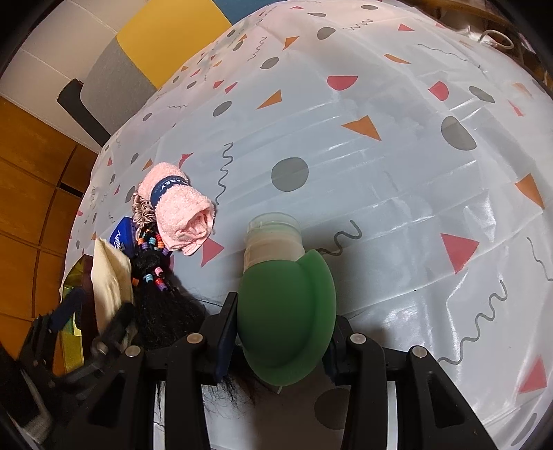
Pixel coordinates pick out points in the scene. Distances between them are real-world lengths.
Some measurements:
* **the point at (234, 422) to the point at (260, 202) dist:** 17.7cm
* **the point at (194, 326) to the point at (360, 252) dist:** 12.5cm
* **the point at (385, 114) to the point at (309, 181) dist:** 9.0cm
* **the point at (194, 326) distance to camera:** 13.9cm
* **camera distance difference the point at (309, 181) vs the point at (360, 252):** 2.9cm
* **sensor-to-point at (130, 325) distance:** 12.9cm
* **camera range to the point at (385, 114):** 13.4cm
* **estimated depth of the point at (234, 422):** 11.8cm
